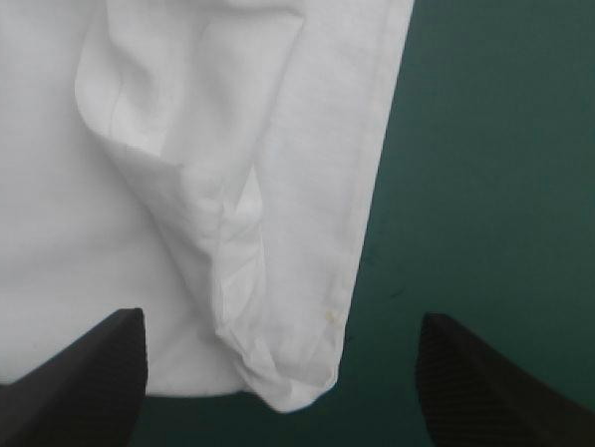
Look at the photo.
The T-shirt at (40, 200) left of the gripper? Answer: Yes.
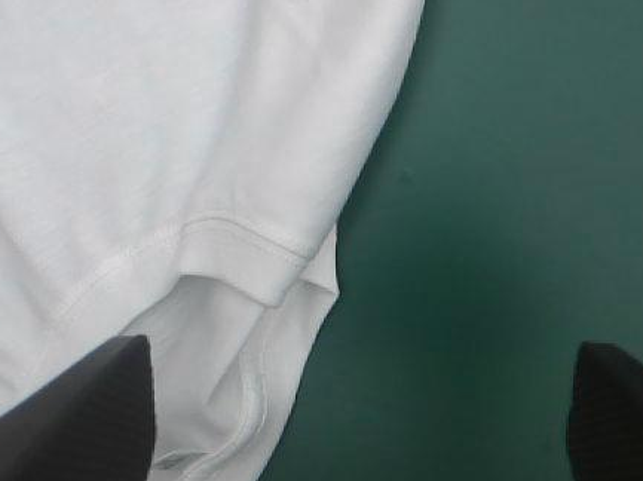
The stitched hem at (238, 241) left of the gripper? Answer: Yes.
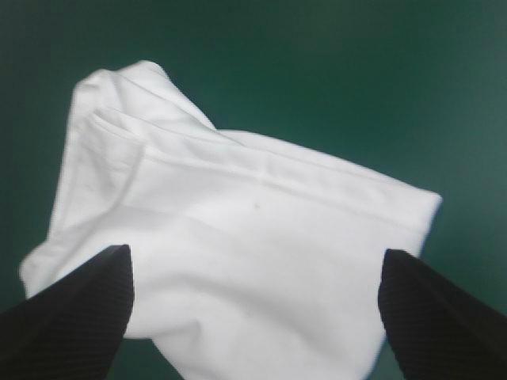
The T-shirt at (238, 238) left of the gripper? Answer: Yes.
